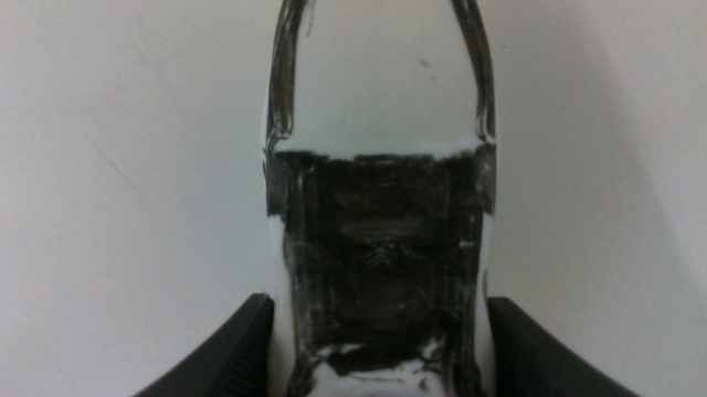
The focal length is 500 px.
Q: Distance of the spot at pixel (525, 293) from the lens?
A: 5.9 inches
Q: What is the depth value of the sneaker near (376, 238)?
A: 3.6 inches
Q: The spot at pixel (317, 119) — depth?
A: 3.7 inches
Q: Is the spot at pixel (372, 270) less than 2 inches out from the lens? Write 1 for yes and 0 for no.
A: 0
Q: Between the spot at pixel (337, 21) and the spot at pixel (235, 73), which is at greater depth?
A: the spot at pixel (235, 73)
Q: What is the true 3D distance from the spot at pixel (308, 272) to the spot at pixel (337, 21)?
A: 1.9 inches
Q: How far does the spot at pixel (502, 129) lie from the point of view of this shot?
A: 5.7 inches
